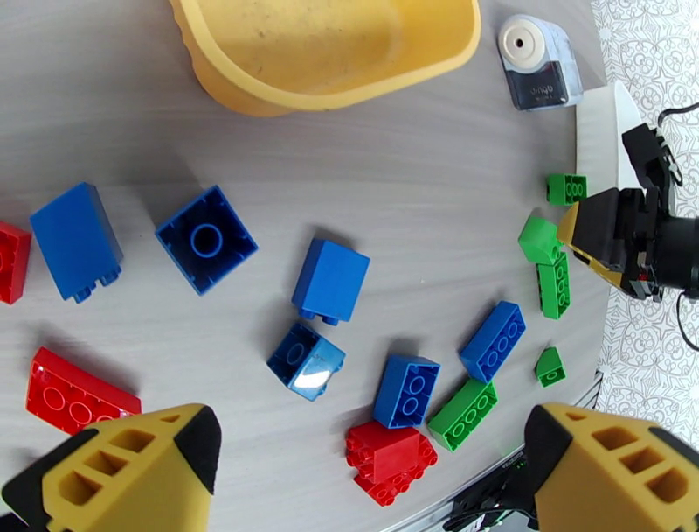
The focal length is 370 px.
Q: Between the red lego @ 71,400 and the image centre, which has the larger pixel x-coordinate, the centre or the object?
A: The centre
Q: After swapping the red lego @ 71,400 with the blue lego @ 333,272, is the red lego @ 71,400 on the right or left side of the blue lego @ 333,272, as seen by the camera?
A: Right
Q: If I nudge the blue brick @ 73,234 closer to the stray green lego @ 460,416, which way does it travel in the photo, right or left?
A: Right
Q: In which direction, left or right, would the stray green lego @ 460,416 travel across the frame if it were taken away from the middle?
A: Right
